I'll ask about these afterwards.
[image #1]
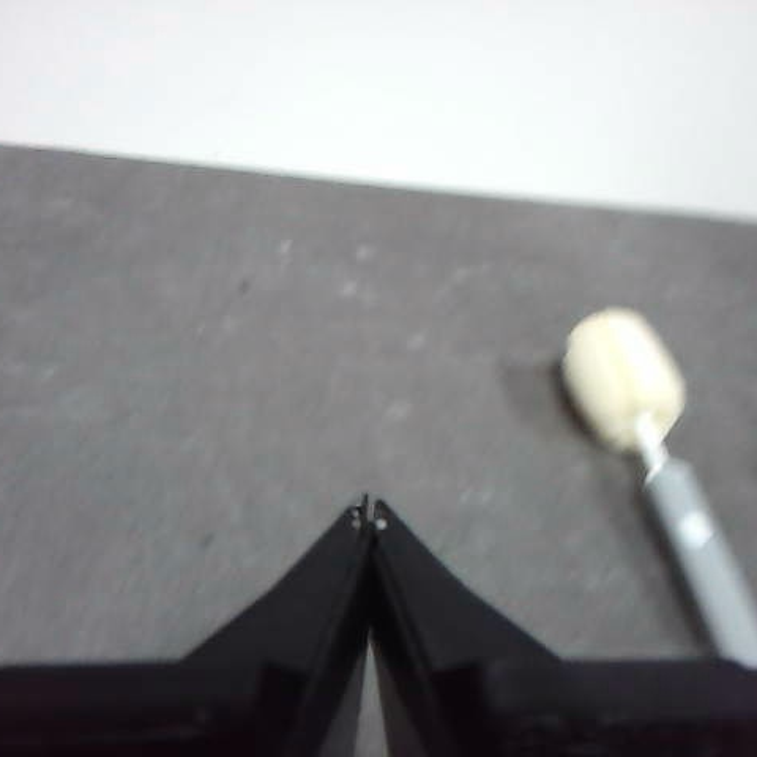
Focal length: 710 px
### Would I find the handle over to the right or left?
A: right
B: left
A

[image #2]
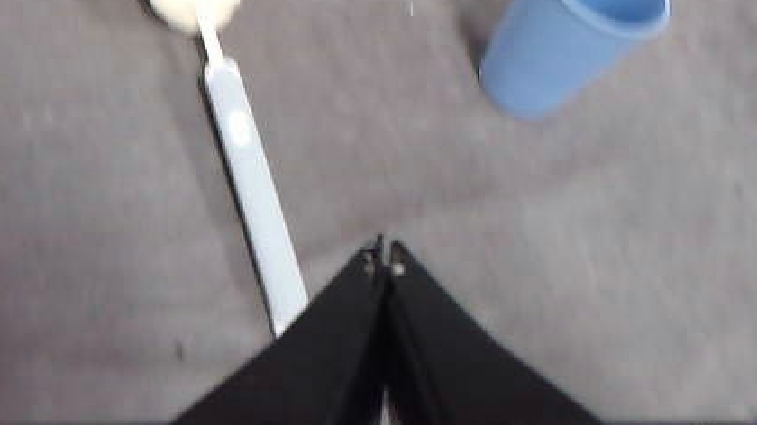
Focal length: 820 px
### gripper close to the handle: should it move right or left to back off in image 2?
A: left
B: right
B

